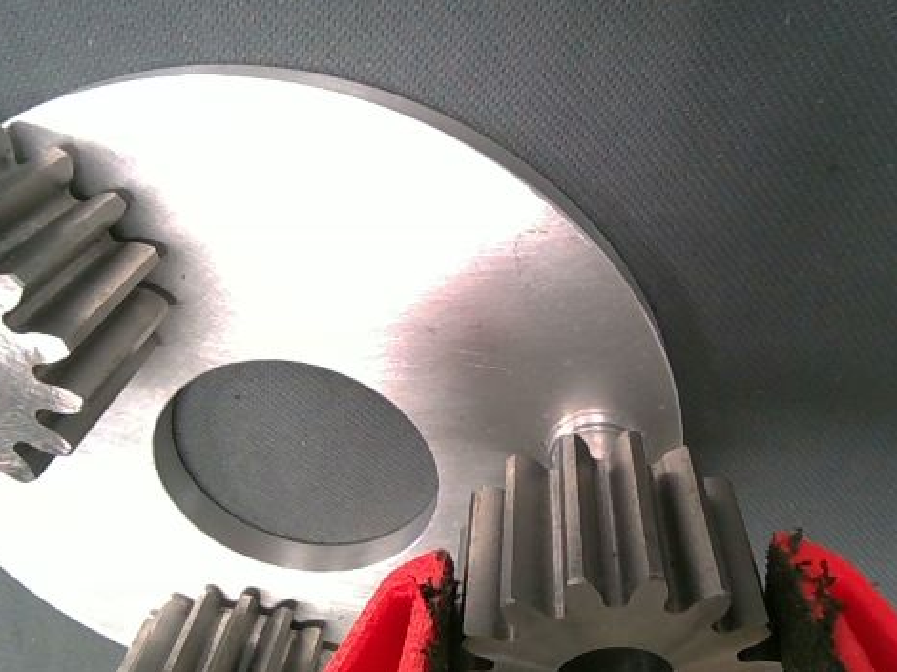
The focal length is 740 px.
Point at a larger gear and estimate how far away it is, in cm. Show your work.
Location: (615, 608)
Edge pixels: (463, 608), (759, 589)
Apparent size = √((759 - 463)² + (608 - 589)²) = 297 px
Physical size ≈ 3.5 cm
Depth = focal length × physical size / apparent size = 740 × 3.5 / 297 = 8.7 cm
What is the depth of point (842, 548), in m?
0.152
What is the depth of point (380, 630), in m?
0.079
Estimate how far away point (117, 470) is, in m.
0.131
